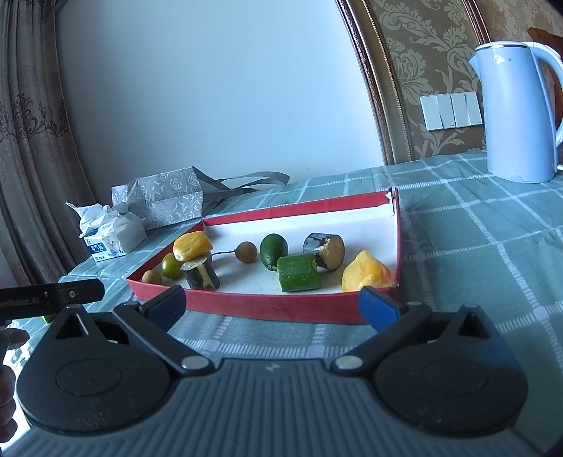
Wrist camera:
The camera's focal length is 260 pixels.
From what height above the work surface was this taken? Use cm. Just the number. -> 14.9
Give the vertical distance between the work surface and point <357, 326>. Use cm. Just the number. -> 0.0
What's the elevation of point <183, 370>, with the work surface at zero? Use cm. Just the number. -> 10.3
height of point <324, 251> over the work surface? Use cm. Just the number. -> 2.8
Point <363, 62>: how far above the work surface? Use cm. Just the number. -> 24.8
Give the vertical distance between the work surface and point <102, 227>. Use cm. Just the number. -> 7.3
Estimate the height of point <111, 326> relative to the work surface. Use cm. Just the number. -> 10.6
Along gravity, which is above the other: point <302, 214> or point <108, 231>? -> point <108, 231>
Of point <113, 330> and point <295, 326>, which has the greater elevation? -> point <113, 330>
